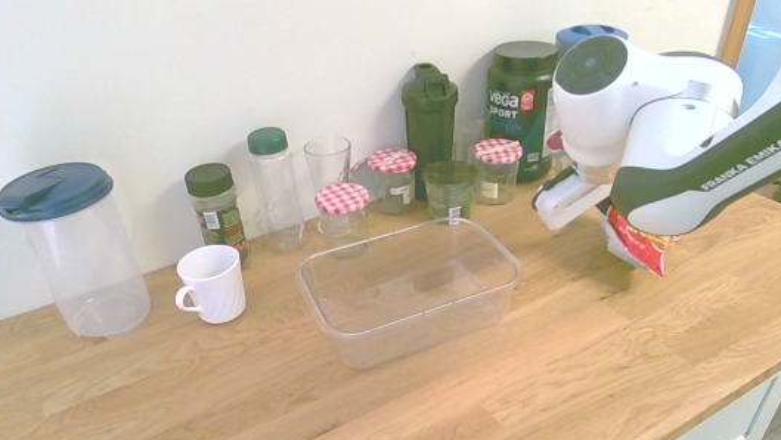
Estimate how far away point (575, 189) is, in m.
0.706
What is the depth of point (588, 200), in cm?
74.0
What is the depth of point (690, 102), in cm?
53.2
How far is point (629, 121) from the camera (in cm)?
58.7
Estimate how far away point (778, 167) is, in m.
0.447
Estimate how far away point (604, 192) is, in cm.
74.3
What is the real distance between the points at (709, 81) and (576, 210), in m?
0.240
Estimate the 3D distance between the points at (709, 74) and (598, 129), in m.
0.105
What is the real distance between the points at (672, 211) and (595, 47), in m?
0.175
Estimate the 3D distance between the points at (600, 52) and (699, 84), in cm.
9.5
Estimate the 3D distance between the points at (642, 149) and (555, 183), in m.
0.162
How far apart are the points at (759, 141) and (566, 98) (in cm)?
18.6
